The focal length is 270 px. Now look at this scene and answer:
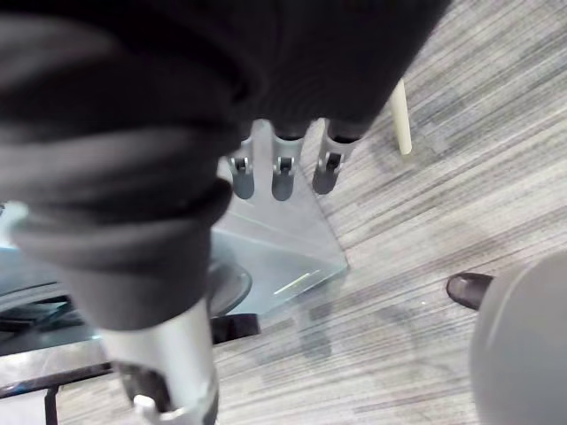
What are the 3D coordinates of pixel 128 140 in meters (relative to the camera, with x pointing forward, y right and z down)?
(0.045, -0.025, -0.014)

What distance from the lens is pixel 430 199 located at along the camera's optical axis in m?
0.552

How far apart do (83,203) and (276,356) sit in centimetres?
71.6

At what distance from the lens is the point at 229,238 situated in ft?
1.090

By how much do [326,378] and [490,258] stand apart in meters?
0.414

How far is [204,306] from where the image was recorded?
0.074 m

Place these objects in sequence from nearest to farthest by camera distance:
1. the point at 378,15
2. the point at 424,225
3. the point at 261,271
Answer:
the point at 378,15
the point at 261,271
the point at 424,225

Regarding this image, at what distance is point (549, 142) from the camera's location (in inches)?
18.25

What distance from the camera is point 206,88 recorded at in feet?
0.159

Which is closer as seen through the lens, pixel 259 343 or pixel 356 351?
pixel 356 351

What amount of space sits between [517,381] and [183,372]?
0.294 m

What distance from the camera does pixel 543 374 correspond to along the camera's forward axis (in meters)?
0.209

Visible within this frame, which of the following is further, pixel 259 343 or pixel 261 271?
pixel 259 343

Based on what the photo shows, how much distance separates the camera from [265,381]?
683 millimetres

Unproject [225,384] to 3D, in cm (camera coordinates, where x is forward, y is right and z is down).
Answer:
(74.5, -14.1, 44.7)

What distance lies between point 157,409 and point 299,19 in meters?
0.094

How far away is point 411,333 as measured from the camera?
53.4cm

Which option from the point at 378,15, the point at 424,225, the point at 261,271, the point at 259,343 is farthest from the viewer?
the point at 259,343

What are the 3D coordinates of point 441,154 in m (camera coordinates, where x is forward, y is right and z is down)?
(0.554, 0.342, -0.144)

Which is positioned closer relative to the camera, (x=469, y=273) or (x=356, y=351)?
(x=469, y=273)

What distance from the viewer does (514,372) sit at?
229mm

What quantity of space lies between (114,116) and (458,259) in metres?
0.607

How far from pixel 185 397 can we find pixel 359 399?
619 mm
